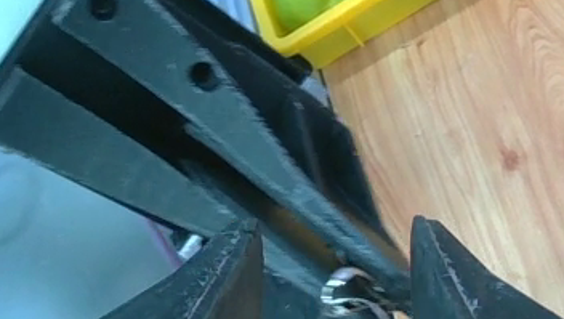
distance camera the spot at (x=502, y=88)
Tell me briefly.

Depth: 496 mm.

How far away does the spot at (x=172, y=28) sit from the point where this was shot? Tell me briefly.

The camera is 188 mm from the spot at (x=172, y=28).

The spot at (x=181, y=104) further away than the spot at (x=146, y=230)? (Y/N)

N

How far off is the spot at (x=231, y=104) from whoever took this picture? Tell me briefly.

I'd say 189 mm.

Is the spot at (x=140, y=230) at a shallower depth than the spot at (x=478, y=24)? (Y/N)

N

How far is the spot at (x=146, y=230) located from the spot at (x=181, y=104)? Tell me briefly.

About 450 mm, straight-line.

